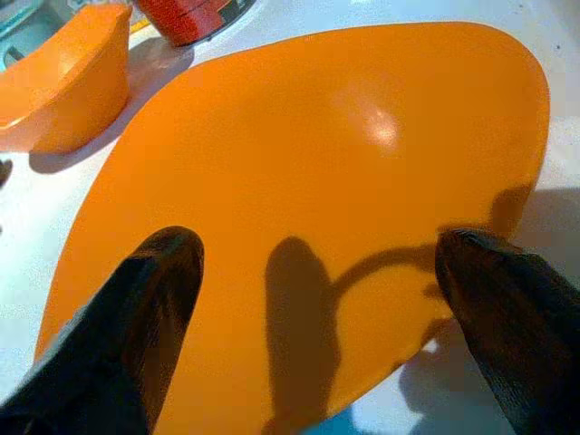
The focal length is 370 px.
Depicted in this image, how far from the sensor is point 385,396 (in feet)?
0.323

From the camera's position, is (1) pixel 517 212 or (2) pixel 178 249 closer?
(2) pixel 178 249

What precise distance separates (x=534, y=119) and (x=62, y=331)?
0.440 feet

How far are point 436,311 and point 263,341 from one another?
0.054m

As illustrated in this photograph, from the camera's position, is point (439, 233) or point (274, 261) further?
point (274, 261)

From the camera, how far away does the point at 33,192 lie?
30.4cm

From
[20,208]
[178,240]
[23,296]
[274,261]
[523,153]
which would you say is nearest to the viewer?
[178,240]

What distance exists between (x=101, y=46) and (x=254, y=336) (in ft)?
0.755

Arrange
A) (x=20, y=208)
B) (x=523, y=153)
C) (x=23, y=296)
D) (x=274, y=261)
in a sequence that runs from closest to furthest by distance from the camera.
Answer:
(x=523, y=153) < (x=274, y=261) < (x=23, y=296) < (x=20, y=208)

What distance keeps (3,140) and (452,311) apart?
0.303m

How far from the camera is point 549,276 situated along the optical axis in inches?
2.65

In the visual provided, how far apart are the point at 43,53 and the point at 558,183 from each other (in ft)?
1.442

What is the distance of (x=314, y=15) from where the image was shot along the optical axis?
0.267m

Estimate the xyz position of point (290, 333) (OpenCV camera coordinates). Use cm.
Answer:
(0.0, 3.8, 11.5)

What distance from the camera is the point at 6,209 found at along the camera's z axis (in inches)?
12.17

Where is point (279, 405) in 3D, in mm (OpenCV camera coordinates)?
(-3, 55, 104)

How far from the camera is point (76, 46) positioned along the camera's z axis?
357mm

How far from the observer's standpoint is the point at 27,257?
0.809ft

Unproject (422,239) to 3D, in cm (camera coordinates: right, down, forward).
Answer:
(4.1, 0.8, 11.1)

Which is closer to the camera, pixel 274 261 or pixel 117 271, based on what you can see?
pixel 117 271

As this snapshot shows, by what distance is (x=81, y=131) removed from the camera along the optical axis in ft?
0.943

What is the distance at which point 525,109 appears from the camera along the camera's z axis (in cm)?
11.5

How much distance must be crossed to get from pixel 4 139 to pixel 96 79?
0.077 meters
